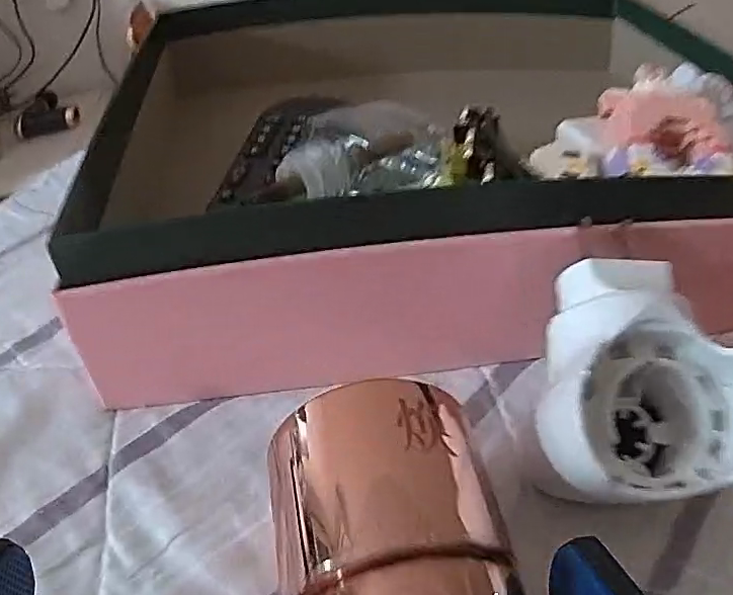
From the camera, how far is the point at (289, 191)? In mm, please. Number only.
196
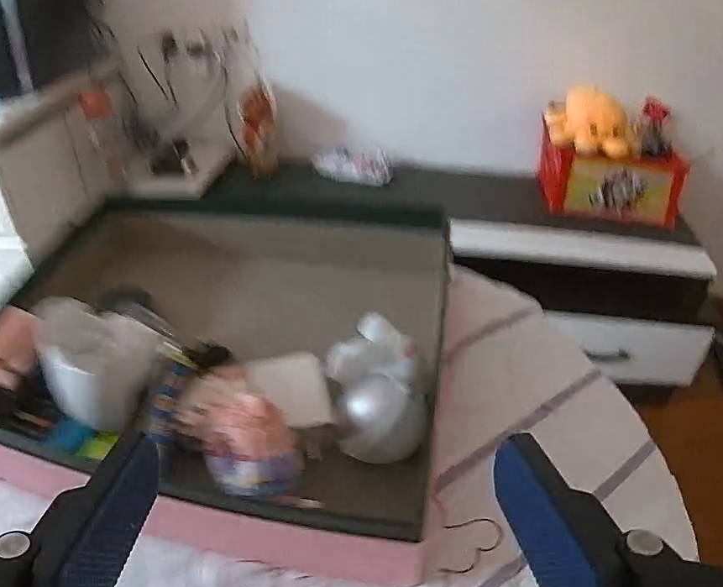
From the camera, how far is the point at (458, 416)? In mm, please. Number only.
275
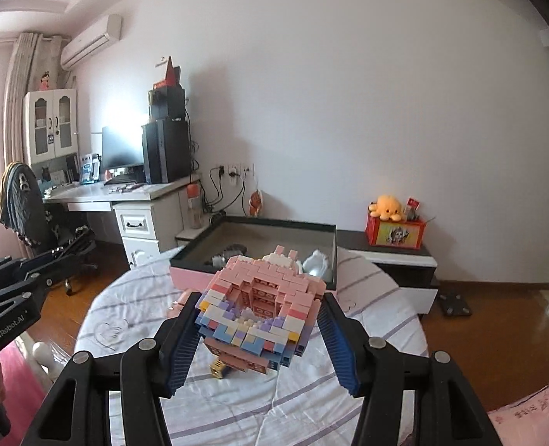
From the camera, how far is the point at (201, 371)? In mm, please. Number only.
233
